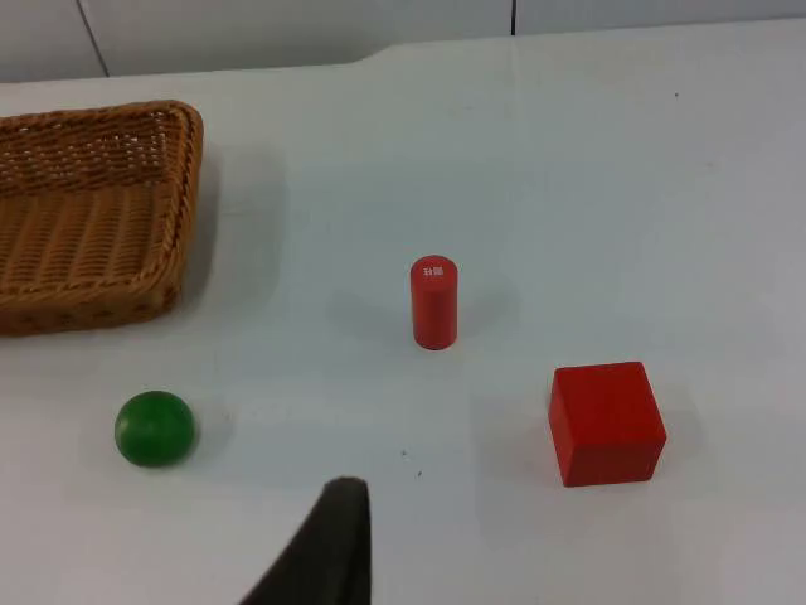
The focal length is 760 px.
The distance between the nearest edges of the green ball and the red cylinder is 14.2cm.
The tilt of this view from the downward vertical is 42 deg.
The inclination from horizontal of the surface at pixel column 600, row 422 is 1 deg.
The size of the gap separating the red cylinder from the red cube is 7.8cm.
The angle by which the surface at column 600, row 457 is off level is 87 deg.
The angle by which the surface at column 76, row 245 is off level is 5 deg.
